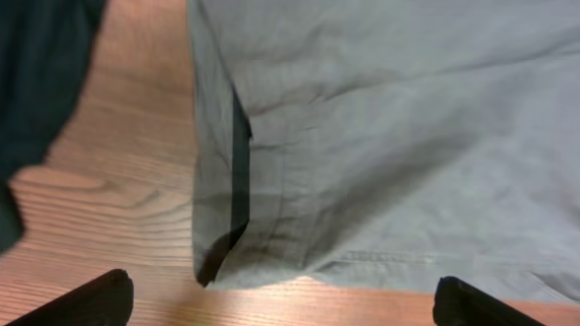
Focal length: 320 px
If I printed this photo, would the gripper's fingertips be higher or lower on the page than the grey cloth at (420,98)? In the photo, the gripper's fingertips appear lower than the grey cloth at (420,98).
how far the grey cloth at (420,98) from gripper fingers About 20.5 centimetres straight-line.
